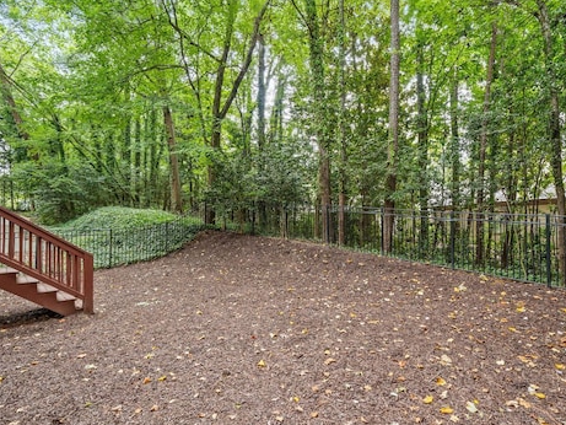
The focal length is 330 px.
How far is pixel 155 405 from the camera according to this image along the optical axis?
275 centimetres

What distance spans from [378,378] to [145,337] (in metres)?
2.90

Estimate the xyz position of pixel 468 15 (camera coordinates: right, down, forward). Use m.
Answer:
(4.02, -4.23, 7.07)

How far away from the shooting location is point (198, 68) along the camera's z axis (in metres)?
11.0

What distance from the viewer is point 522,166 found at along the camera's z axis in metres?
6.71

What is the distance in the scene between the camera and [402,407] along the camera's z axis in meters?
2.51

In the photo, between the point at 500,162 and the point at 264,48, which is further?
the point at 264,48

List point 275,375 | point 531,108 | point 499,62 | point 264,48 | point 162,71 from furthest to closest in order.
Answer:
point 264,48 > point 162,71 > point 499,62 > point 531,108 > point 275,375

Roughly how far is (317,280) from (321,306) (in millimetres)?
1268

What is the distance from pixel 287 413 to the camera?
8.33 ft

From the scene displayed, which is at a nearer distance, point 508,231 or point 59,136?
point 508,231

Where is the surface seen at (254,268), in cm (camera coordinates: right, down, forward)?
(-60, 126, 743)

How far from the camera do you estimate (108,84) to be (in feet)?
28.9

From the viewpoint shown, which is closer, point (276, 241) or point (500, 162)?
point (500, 162)

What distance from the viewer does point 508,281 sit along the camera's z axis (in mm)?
5127

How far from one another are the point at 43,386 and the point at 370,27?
36.3 feet

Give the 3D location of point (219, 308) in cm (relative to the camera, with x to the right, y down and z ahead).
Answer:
(-97, 151, 520)

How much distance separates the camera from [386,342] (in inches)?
141

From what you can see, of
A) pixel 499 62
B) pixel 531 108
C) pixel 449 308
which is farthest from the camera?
pixel 499 62

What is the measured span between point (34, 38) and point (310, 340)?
55.0ft

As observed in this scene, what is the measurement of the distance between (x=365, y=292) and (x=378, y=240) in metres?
3.14

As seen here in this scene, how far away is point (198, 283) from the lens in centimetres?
693

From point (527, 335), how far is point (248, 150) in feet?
27.5
